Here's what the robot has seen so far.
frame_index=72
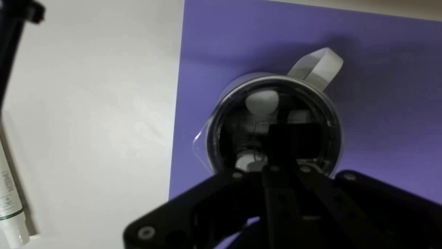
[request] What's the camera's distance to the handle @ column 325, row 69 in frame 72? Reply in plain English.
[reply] Relative to the camera, the handle @ column 325, row 69 in frame 72 sits at a depth of 6.8 in.
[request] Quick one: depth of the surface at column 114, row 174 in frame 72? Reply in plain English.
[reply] The camera sees the surface at column 114, row 174 in frame 72 at a depth of 11.3 in.
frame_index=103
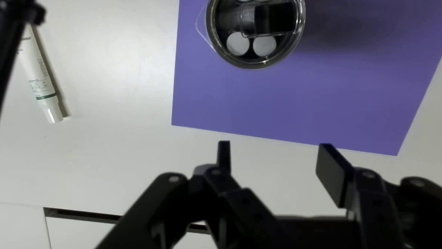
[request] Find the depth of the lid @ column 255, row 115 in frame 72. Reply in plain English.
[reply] From the lens, the lid @ column 255, row 115 in frame 72 is about 7.0 in away.
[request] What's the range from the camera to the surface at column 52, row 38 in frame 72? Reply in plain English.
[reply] By my estimate, the surface at column 52, row 38 in frame 72 is 10.2 in from the camera.
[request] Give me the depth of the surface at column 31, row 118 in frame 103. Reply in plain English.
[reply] The depth at the surface at column 31, row 118 in frame 103 is 15.2 in.
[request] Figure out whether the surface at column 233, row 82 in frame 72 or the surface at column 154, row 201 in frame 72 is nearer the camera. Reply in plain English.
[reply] Checking the surface at column 154, row 201 in frame 72 against the surface at column 233, row 82 in frame 72, the one with less depth is the surface at column 233, row 82 in frame 72.
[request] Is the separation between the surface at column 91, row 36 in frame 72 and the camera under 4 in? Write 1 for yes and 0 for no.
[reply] 0
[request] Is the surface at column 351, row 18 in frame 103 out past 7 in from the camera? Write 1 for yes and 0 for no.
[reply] 1
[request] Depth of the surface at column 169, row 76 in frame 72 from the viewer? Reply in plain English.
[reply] The picture puts the surface at column 169, row 76 in frame 72 at a depth of 10.3 in.
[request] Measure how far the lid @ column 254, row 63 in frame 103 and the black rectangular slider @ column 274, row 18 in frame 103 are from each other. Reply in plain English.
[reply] The distance of the lid @ column 254, row 63 in frame 103 from the black rectangular slider @ column 274, row 18 in frame 103 is about 1.7 in.
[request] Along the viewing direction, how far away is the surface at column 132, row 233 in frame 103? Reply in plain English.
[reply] Along the camera's viewing axis, the surface at column 132, row 233 in frame 103 is 3.4 in out.
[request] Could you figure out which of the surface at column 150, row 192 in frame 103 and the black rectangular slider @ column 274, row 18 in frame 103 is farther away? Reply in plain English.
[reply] Between the surface at column 150, row 192 in frame 103 and the black rectangular slider @ column 274, row 18 in frame 103, the object deeper in the scene is the black rectangular slider @ column 274, row 18 in frame 103.
